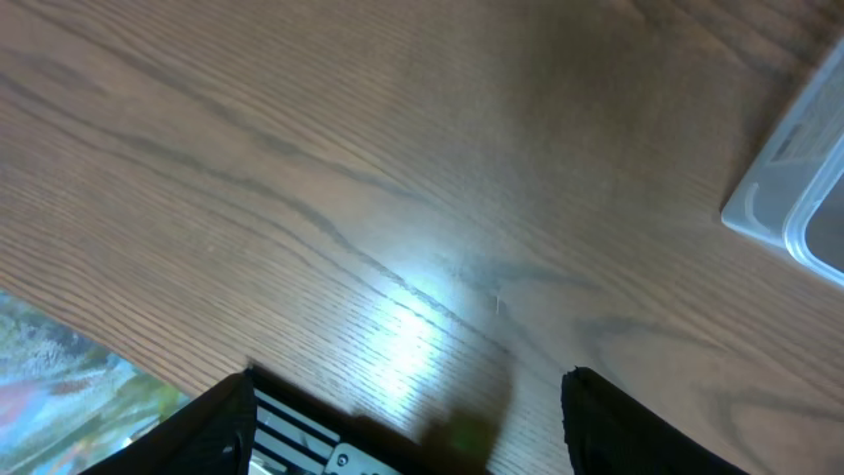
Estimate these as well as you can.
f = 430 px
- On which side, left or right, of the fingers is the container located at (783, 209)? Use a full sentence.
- The side of the gripper that the container is on is the right.
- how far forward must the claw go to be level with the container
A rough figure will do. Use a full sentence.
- Measured along the approach axis, the fingertips are short of the container by 0.14 meters.
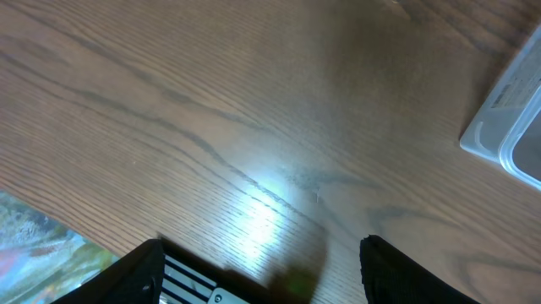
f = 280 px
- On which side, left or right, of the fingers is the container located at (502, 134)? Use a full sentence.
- The side of the gripper that the container is on is the right.
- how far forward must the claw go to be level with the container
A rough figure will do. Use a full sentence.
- Measured along the approach axis, the fingertips are short of the container by 0.14 meters.
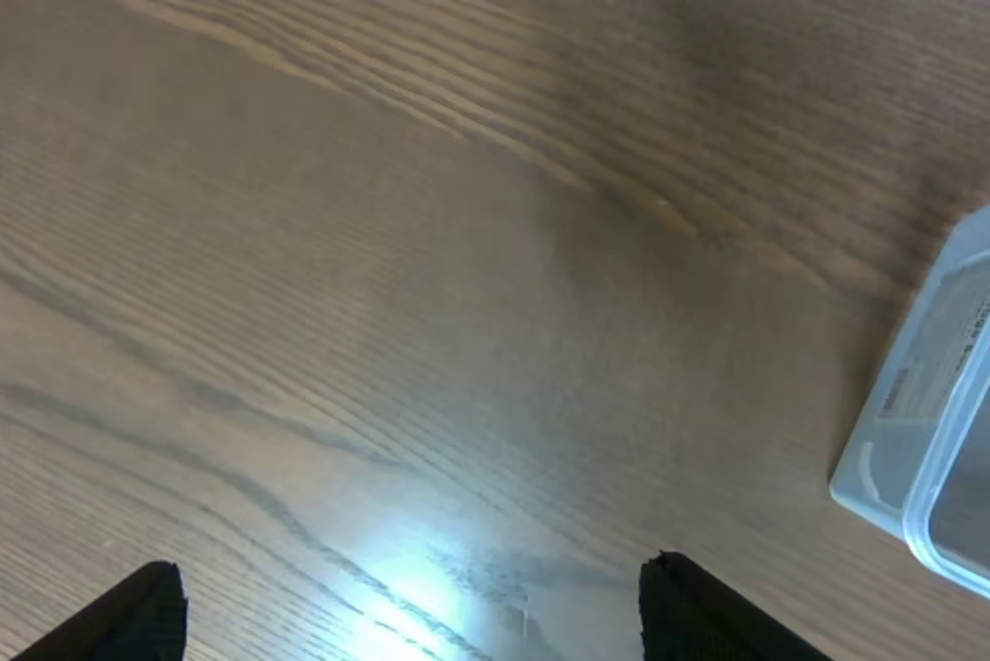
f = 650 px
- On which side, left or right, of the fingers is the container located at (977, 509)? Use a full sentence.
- The side of the gripper that the container is on is the right.
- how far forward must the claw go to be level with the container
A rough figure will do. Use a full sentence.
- Measured along the approach axis, the fingertips are short of the container by 0.18 meters.
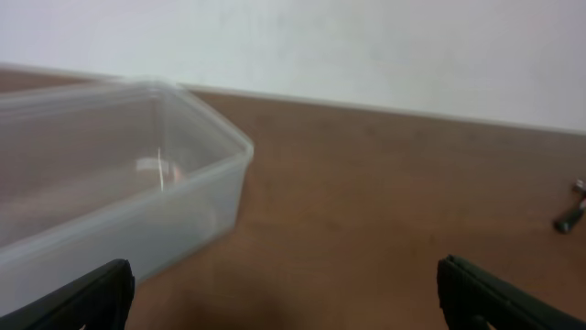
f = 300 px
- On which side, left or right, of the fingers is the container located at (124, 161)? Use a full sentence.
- The side of the gripper that the container is on is the left.
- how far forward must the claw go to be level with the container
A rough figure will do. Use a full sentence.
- Measured along the approach axis, the fingertips are short of the container by 0.25 meters.
